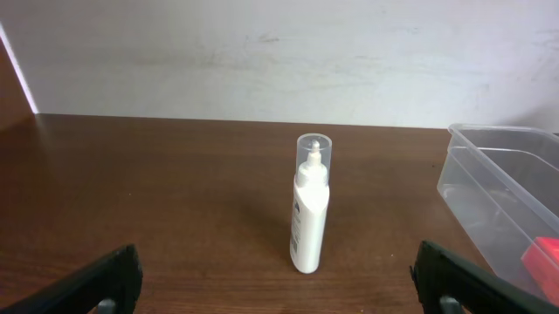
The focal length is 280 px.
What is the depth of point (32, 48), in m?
0.559
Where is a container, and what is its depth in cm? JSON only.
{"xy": [498, 187], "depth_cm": 29.0}
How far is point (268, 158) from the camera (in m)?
0.489
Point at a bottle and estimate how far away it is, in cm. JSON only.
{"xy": [311, 188], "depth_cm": 24.5}
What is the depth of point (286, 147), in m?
0.522
